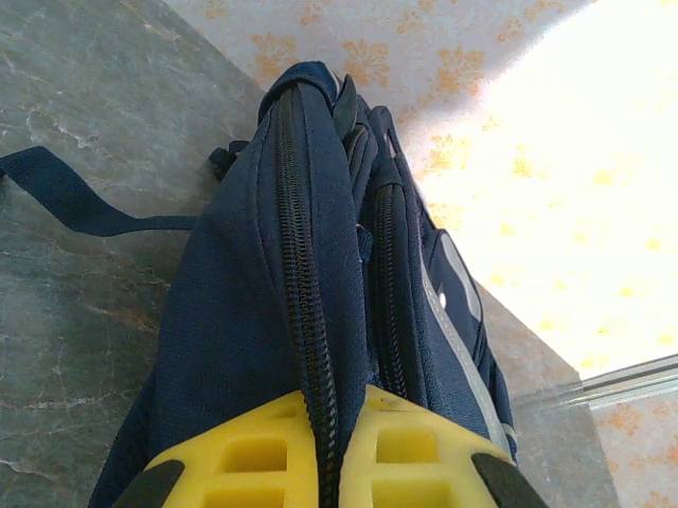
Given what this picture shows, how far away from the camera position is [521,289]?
0.625 metres

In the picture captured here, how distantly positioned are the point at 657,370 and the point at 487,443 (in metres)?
0.831

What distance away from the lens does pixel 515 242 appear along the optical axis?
0.568 meters

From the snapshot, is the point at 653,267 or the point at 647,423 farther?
the point at 647,423

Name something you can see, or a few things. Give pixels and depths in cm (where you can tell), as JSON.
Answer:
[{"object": "backpack", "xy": [266, 297]}, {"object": "dark strap", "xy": [64, 195], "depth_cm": 23.5}]

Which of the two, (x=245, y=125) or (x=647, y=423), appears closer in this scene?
(x=245, y=125)

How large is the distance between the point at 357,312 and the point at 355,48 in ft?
1.312

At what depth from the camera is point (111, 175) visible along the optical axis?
10.74 inches

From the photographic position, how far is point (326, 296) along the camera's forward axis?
0.288 feet

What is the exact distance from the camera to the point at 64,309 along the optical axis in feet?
0.709

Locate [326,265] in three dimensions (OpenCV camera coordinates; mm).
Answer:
(-2, 2, 91)

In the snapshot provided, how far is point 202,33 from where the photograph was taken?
0.421 meters

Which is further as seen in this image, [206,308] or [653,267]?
[653,267]

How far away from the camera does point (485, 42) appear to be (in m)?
0.401

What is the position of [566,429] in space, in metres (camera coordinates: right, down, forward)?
(0.336, 0.252, 0.596)

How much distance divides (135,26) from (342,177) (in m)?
0.352

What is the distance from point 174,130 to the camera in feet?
1.086

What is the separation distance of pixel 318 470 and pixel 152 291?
0.222 metres
